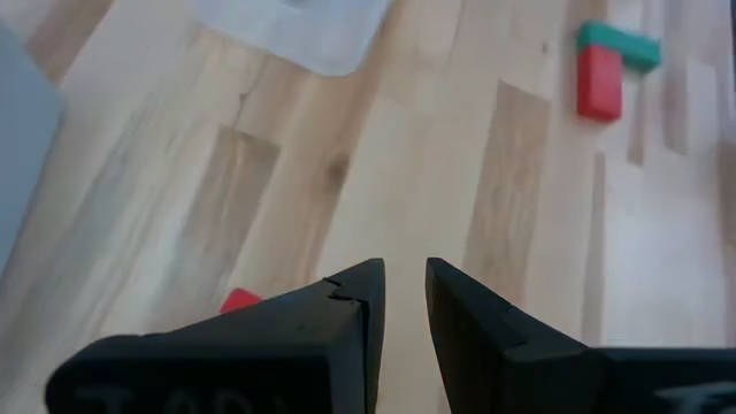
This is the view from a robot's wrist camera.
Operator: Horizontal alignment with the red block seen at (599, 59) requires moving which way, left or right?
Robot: right
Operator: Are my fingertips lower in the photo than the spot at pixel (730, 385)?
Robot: no
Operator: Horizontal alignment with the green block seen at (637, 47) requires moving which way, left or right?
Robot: right
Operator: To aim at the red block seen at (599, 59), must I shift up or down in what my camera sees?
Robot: up
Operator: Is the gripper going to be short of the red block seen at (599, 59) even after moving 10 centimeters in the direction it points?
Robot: yes
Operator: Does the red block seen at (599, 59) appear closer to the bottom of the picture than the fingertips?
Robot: no
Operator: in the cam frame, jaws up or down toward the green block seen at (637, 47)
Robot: up
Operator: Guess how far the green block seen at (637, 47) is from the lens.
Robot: 32.0 centimeters
